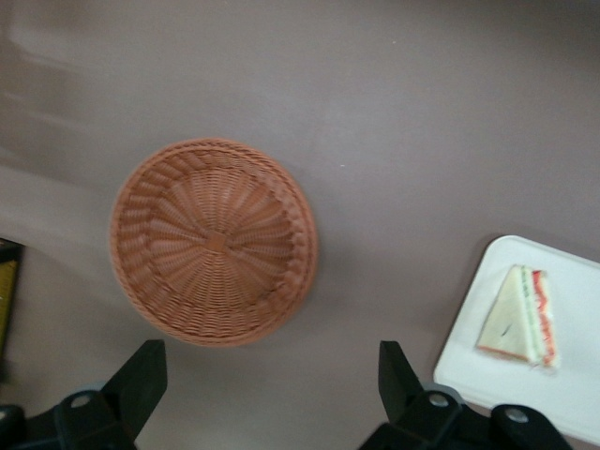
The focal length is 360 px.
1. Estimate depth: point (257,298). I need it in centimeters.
I'd say 54.9cm.
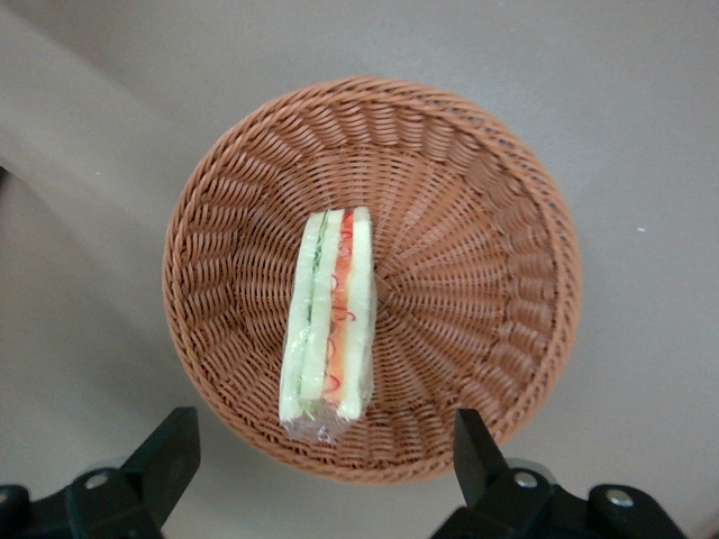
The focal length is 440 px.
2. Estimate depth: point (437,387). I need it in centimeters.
I'd say 35.5cm.
